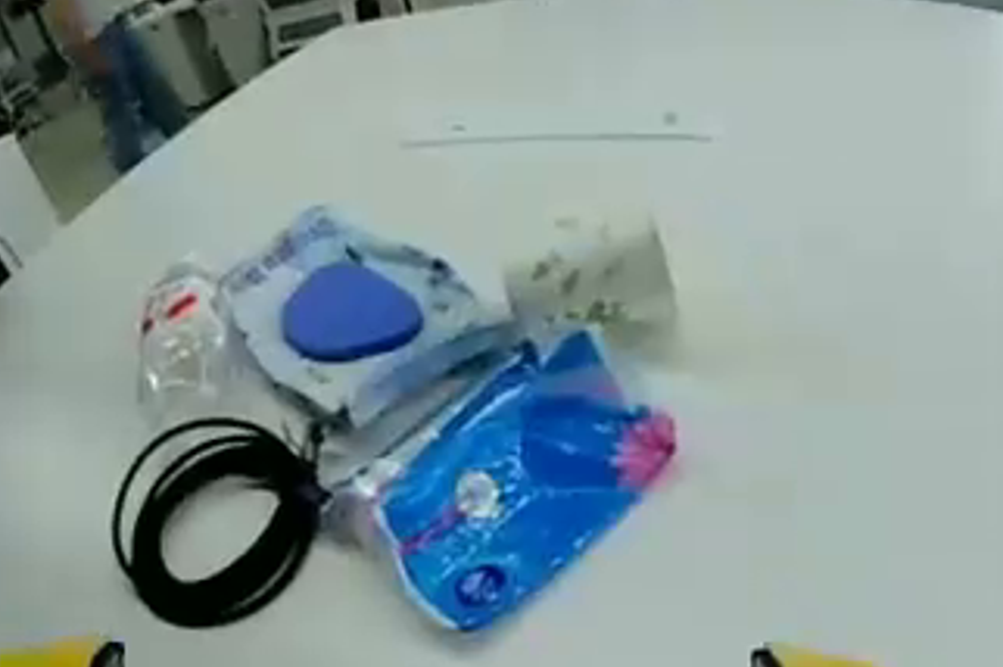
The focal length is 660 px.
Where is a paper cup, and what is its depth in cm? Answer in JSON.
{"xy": [602, 275], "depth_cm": 30.4}
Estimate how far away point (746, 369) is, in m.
0.296
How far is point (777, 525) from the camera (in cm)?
23.3
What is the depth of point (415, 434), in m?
0.319
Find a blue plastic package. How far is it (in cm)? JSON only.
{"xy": [546, 456], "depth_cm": 27.8}
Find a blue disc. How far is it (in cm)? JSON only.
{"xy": [347, 310], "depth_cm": 40.3}
